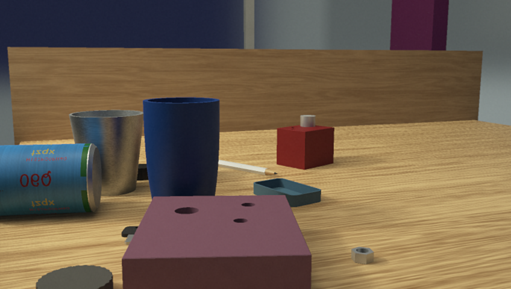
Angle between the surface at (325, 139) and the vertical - 0°
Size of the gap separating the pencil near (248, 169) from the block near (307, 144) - 0.061 metres
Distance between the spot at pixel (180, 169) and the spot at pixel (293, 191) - 0.185 metres
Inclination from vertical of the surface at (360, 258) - 0°
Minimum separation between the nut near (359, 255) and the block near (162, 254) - 0.046 metres
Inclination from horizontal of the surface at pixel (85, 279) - 0°
